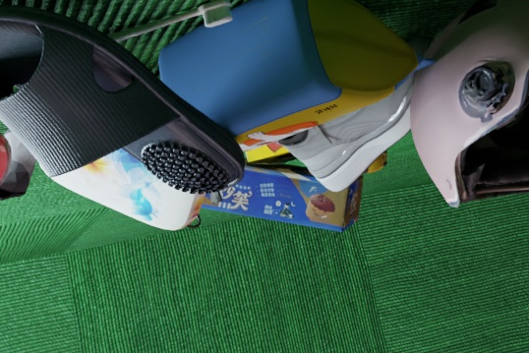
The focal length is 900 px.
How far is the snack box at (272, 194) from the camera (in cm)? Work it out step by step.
Edges: (207, 196), (356, 220)
Real size across the line of sight ≈ 21.1 cm
Size in the image = √((356 − 207)² + (220 − 196)²) = 151 px
Distance from the camera = focal length × real size ÷ size in the image = 900 × 21.1 ÷ 151 = 125.8 cm
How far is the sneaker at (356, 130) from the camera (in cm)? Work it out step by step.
Edges: (280, 143), (414, 72)
Real size across the line of sight ≈ 17.3 cm
Size in the image = √((414 − 280)² + (143 − 72)²) = 152 px
Distance from the camera = focal length × real size ÷ size in the image = 900 × 17.3 ÷ 152 = 102.4 cm
